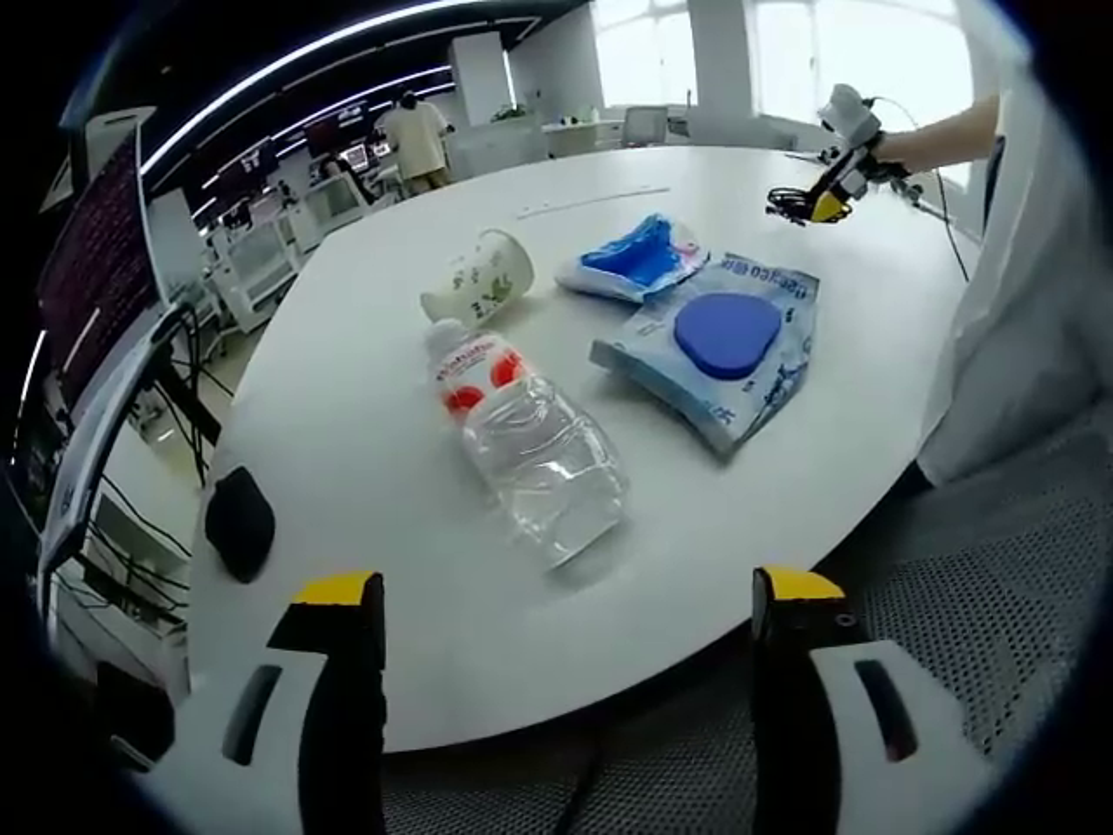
Before I pick it up, is the bottle @ <546, 460> wider than 70 millimetres? Write 1 for yes and 0 for no. 0
What is the depth value of the bottle @ <546, 460>? [millimetres] Approximately 158 millimetres.
